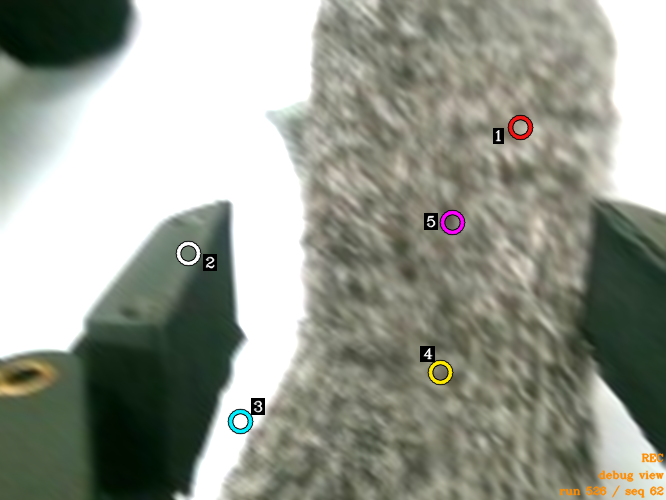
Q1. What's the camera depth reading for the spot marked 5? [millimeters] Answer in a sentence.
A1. It's about 128 mm away.

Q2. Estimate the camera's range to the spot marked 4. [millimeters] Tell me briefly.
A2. About 101 mm from the camera.

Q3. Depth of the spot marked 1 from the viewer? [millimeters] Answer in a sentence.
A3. It's 137 mm away.

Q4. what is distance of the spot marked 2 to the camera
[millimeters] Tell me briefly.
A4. Roughly 85 mm.

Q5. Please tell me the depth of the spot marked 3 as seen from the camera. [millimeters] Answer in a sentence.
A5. Its depth is about 174 mm.

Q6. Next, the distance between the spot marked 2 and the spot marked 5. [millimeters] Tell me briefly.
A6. Estimated: 60 mm.

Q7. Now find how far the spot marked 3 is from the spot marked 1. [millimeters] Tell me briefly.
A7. Estimated: 101 mm.

